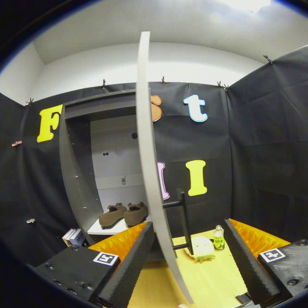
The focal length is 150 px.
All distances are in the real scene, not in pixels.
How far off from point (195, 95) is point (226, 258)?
126.3 centimetres

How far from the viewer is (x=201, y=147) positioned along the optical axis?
38.49 inches

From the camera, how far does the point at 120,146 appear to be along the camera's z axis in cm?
81.1

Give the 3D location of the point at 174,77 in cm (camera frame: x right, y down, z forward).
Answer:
(13.4, -73.1, 106.0)

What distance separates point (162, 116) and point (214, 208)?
0.845 meters

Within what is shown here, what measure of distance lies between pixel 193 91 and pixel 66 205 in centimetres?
132.0

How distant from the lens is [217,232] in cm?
64.1

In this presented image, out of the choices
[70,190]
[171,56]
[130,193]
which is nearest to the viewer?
[70,190]

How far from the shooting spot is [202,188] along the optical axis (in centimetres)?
95.8

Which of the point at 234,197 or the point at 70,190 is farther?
the point at 234,197

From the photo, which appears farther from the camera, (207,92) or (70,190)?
(207,92)

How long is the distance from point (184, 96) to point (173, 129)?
1.054ft

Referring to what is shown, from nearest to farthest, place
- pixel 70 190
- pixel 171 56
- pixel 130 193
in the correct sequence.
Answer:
pixel 70 190
pixel 130 193
pixel 171 56

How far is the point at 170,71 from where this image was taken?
1.067 metres

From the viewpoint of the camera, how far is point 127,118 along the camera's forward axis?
32.41 inches

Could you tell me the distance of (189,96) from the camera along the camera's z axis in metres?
1.013

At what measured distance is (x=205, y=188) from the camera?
95.9cm

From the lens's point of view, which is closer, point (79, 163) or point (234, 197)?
point (79, 163)

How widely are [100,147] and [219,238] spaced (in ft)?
2.897

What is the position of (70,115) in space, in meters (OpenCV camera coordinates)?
(-0.347, -0.174, 0.507)

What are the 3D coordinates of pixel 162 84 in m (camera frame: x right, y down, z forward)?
(0.036, -0.611, 1.025)

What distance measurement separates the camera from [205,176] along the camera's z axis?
0.961 meters

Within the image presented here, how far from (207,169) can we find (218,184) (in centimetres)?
15.7
